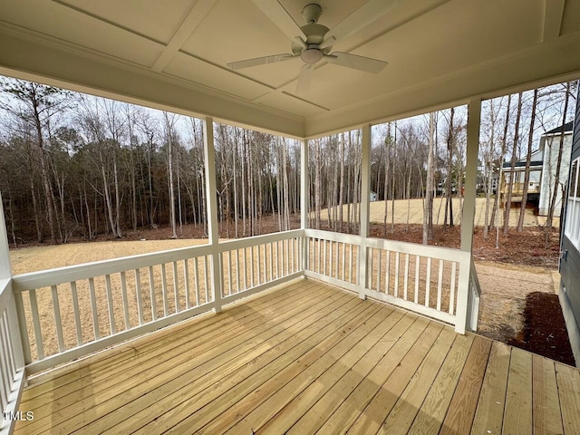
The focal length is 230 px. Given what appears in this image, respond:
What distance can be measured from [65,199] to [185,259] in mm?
4285

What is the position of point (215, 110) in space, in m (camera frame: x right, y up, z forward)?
(-0.90, 1.30, 2.72)

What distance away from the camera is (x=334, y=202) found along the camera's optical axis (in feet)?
27.3

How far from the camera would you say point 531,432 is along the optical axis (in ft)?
4.40

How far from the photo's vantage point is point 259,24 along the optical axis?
1567 millimetres

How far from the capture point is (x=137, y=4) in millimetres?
1395

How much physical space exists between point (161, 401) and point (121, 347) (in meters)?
0.95

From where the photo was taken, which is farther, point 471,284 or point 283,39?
point 471,284

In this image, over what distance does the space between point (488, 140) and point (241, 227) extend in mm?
7513

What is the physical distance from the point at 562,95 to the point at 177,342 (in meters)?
7.44

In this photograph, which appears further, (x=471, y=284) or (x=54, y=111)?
(x=54, y=111)

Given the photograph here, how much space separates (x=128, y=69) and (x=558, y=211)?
25.3 feet

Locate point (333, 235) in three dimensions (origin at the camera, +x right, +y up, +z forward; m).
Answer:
(0.67, -0.28, 3.52)

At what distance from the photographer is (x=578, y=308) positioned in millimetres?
2670

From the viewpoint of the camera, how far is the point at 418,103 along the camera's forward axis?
2572 millimetres

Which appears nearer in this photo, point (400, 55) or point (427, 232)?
point (400, 55)

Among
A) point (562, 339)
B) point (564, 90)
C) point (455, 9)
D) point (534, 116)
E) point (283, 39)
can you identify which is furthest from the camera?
point (534, 116)

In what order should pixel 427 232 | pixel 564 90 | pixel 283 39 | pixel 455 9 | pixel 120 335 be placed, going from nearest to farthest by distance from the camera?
pixel 455 9 < pixel 283 39 < pixel 120 335 < pixel 564 90 < pixel 427 232

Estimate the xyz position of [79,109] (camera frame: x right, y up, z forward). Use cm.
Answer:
(-486, 250, 521)

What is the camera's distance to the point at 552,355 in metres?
2.96

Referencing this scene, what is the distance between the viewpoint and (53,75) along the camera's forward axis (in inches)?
69.7

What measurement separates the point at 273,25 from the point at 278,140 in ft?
19.2

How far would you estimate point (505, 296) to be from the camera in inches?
171
